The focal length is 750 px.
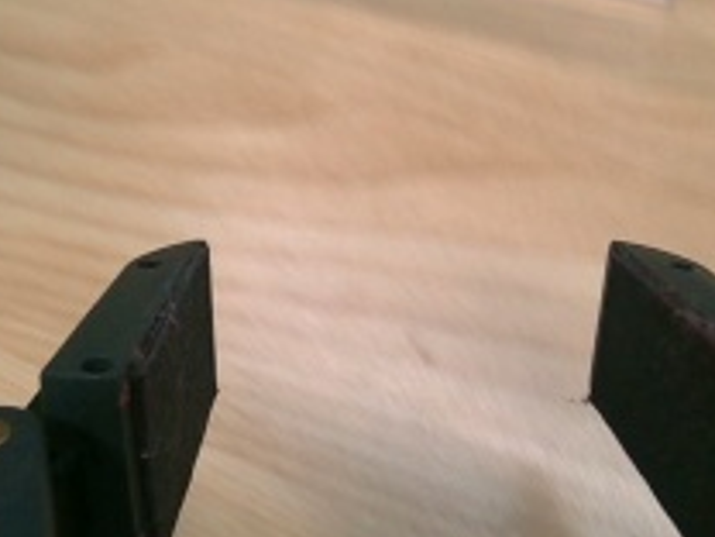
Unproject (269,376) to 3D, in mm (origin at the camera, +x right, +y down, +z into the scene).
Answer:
(-16, 20, 135)

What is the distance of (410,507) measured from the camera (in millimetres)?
120

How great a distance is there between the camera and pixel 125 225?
0.156m

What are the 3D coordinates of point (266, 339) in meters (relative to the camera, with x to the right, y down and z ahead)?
(-0.017, 0.013, 0.139)

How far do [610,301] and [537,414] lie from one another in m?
0.032

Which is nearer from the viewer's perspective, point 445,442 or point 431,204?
point 445,442

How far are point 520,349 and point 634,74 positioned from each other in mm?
78

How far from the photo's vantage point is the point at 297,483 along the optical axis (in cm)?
12.3

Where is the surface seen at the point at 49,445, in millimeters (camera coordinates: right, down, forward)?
(-29, 17, 70)

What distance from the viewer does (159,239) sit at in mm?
154

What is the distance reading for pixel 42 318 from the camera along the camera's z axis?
145mm

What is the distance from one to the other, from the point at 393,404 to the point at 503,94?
80 millimetres

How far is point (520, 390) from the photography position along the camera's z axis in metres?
0.130

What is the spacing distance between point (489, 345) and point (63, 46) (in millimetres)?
135

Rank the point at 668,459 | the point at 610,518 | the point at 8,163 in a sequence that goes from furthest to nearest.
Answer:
the point at 8,163
the point at 610,518
the point at 668,459

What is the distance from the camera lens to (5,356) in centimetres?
14.0

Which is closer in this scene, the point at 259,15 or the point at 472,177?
the point at 472,177

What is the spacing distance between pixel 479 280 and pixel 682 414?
6.2cm

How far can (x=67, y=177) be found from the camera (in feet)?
0.541

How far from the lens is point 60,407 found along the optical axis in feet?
0.228

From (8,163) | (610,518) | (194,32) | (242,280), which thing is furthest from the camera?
(194,32)

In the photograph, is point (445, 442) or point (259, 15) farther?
point (259, 15)
